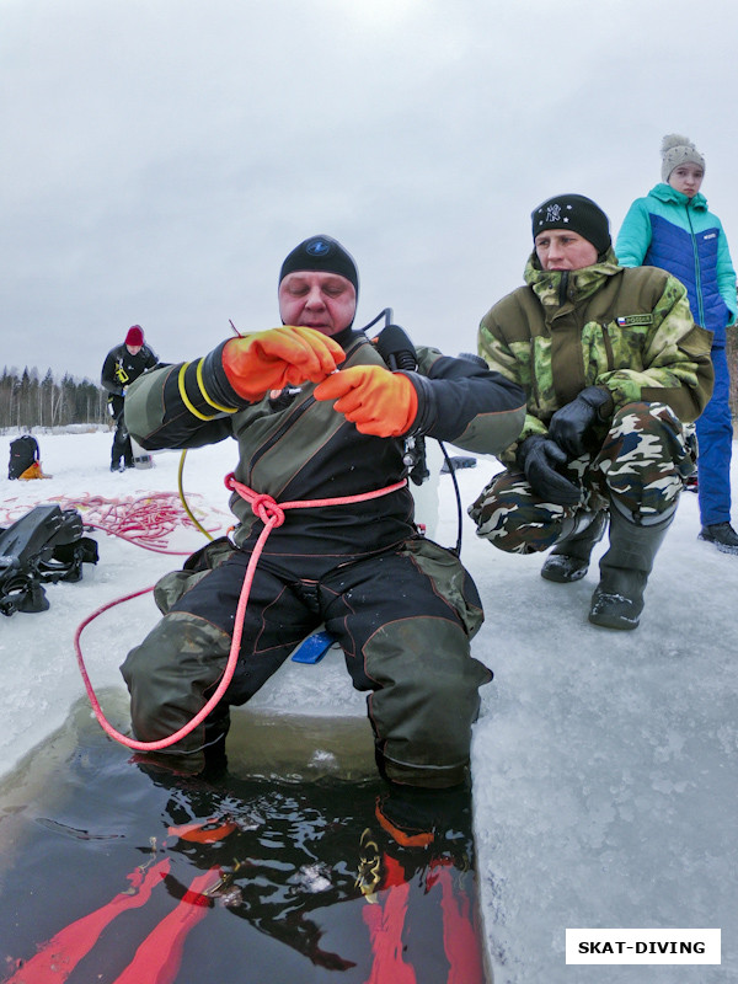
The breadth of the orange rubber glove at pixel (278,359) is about 0.4 feet.
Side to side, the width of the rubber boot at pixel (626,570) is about 0.4 feet.
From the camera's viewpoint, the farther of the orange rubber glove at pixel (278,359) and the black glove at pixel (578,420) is the black glove.
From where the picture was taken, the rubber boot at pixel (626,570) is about 5.7 feet away.
